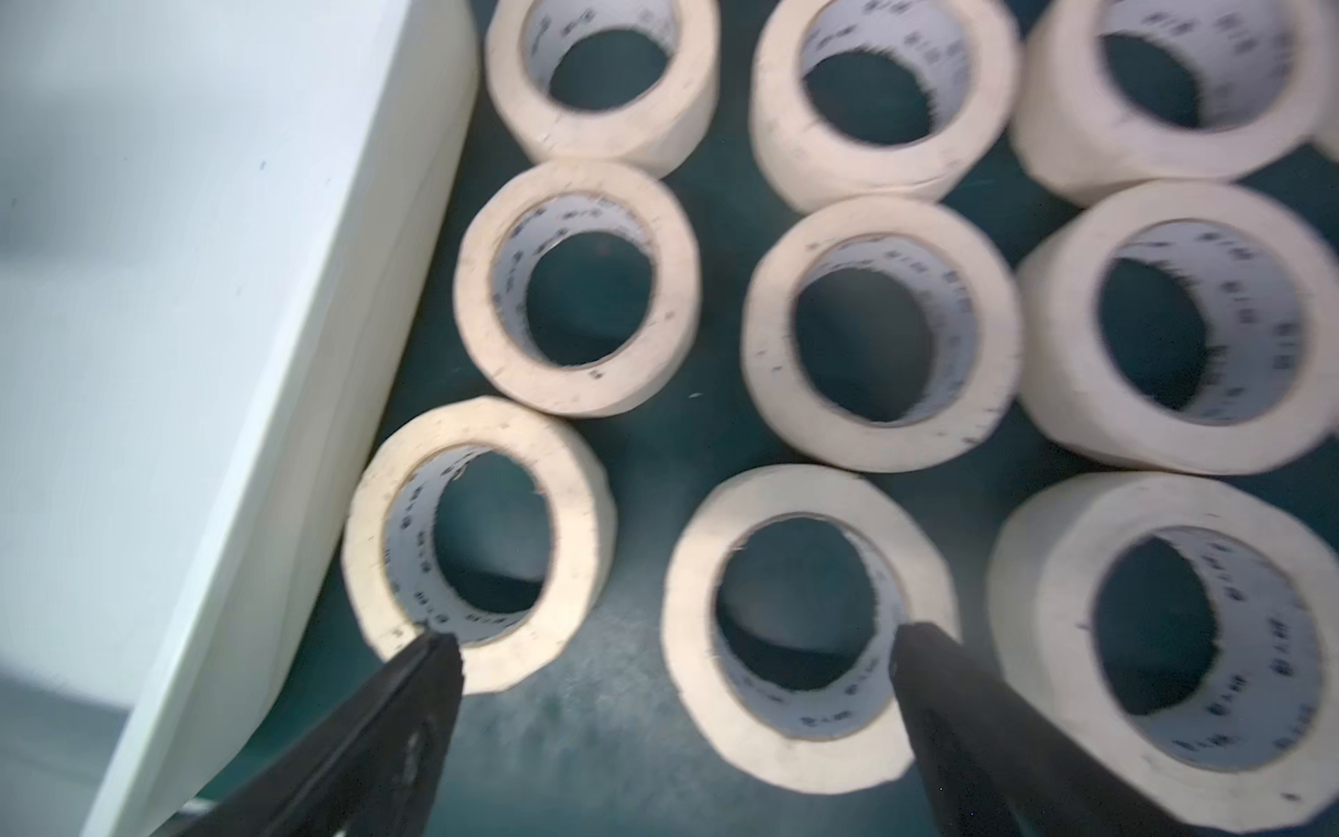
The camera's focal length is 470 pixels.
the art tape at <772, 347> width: 4.8 inches.
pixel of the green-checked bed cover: No green-checked bed cover in this image.
